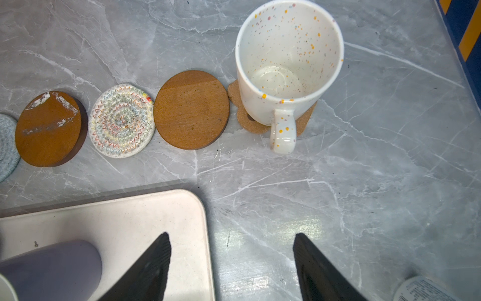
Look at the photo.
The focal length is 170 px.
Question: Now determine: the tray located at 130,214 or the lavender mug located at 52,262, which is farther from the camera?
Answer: The tray.

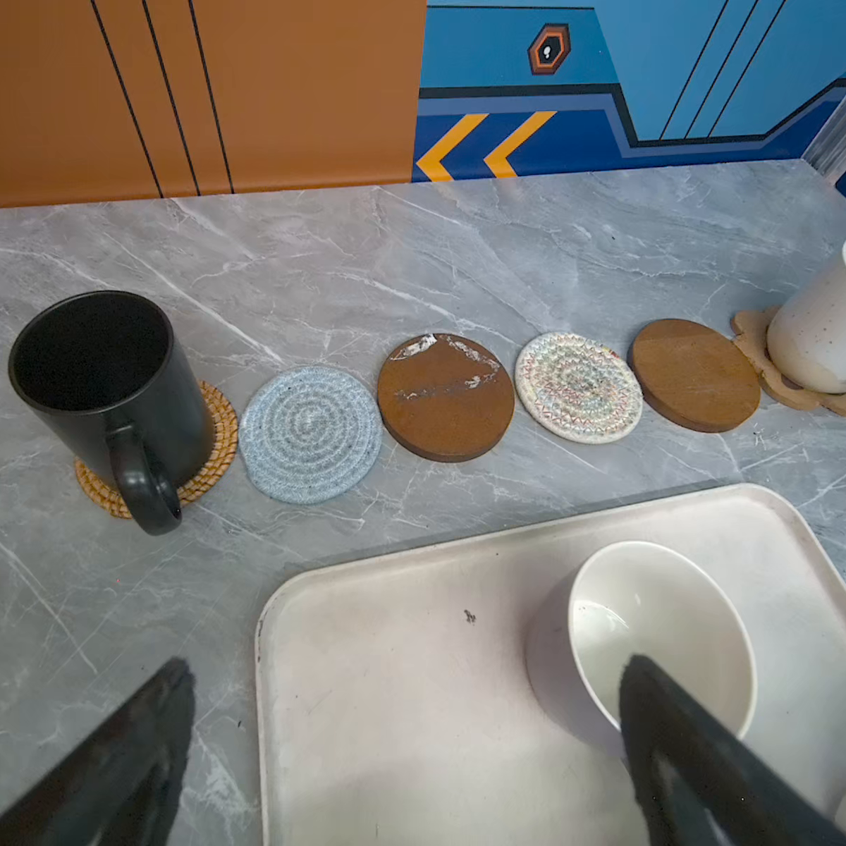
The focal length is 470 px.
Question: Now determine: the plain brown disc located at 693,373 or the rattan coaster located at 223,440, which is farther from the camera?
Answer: The plain brown disc.

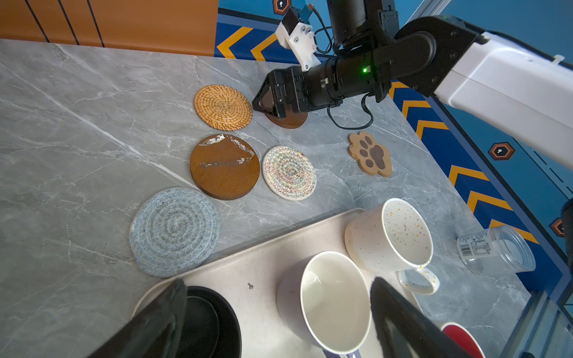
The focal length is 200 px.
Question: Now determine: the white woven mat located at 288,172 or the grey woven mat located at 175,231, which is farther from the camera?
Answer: The white woven mat.

